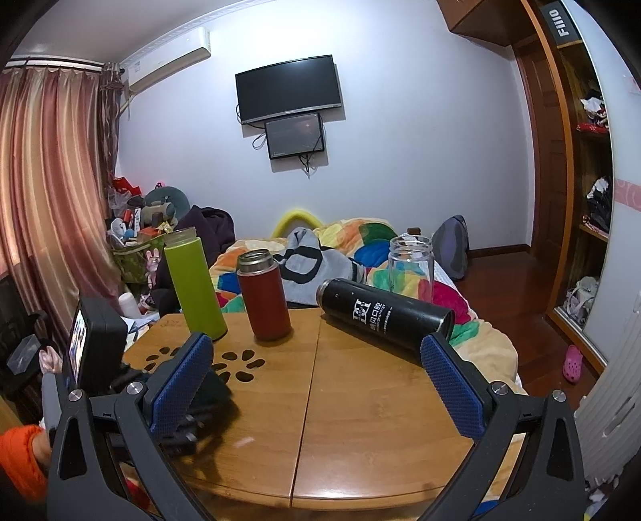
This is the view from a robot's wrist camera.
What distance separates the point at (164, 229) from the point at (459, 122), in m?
It's about 2.43m.
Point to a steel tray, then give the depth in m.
I can't tell, because I don't see any steel tray.
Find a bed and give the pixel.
(360, 248)
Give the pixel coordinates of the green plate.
The camera can't see the green plate from here.
